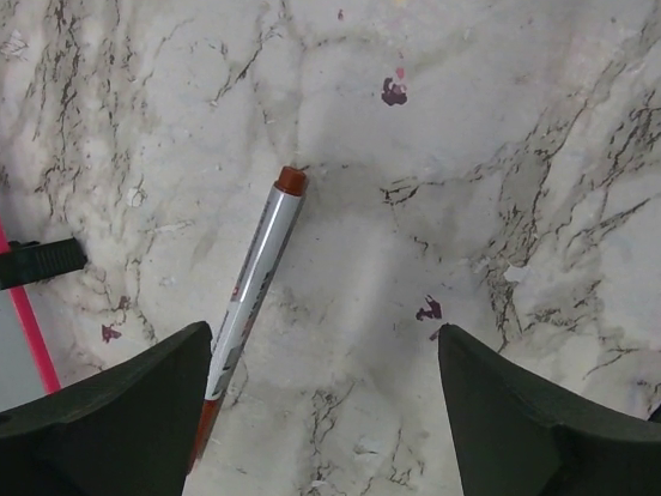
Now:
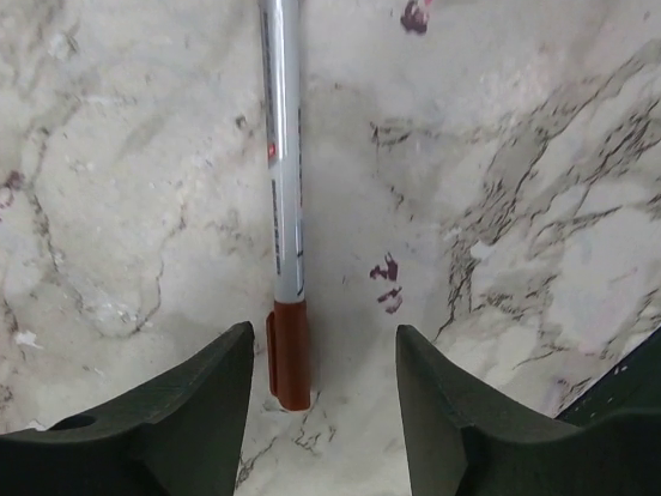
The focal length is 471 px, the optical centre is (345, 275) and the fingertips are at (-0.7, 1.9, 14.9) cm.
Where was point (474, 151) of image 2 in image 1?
[481, 187]
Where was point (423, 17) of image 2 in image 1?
[400, 89]
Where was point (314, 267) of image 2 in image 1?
[365, 322]
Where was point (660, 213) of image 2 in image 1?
out of view
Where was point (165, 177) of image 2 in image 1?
[228, 274]
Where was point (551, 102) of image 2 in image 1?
[542, 124]
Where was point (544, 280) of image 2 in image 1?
[588, 288]
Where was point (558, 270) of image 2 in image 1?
[600, 274]
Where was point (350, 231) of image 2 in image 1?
[388, 284]
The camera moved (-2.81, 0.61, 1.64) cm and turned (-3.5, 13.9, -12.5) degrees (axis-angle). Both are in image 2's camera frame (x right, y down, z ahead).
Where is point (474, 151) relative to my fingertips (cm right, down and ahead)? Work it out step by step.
Match in image 1: (481, 187)
Lens distortion: small
With the camera's turn undone = (481, 187) rotated by (3.5, -13.9, 12.5) degrees = (383, 180)
Parallax in x = 383 - 474 = -91 px
Pixels from centre = 383 - 345 = 38 px
Depth = (focal length * move right - pixels from centre * move ahead) / parallax = (471 * (-2.81) - 38 * 1.64) / (-91) = (-1323.51 - 62.32) / (-91) = -1385.83 / (-91) = 15.2 cm
Right of the camera = (x - centre x) * depth / focal length = (474 - 345) * 15.2 / 471 = 4.2 cm
Down from the camera = (y - centre y) * depth / focal length = (151 - 275) * 15.2 / 471 = -4.0 cm
From the fingertips = (right, down, depth) - fingertips = (4.2, -4.0, 15.2) - (-0.7, 1.9, 14.9) = (4.9, -5.9, 0.3) cm
Between the fingers? no
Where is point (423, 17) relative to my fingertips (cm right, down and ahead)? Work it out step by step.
Match in image 1: (400, 89)
Lens distortion: small
With the camera's turn undone = (400, 89) rotated by (3.5, -13.9, 12.5) degrees = (329, 61)
Parallax in x = 329 - 423 = -94 px
Pixels from centre = 329 - 345 = -16 px
Depth = (focal length * move right - pixels from centre * move ahead) / parallax = (471 * (-2.81) - (-16) * 1.64) / (-94) = (-1323.51 - (-26.24)) / (-94) = -1297.27 / (-94) = 13.8 cm
Right of the camera = (x - centre x) * depth / focal length = (423 - 345) * 13.8 / 471 = 2.3 cm
Down from the camera = (y - centre y) * depth / focal length = (17 - 275) * 13.8 / 471 = -7.6 cm
From the fingertips = (right, down, depth) - fingertips = (2.3, -7.6, 13.8) - (-0.7, 1.9, 14.9) = (3.0, -9.5, -1.1) cm
Between the fingers? no
